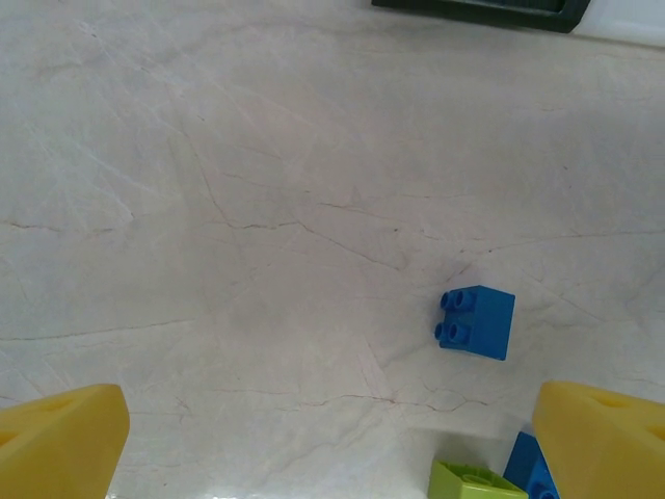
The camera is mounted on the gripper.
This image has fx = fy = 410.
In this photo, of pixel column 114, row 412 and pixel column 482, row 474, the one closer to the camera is pixel column 114, row 412.
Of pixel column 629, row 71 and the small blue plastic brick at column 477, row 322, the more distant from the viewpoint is pixel column 629, row 71.
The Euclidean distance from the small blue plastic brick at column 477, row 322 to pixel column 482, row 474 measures 3.2 inches.
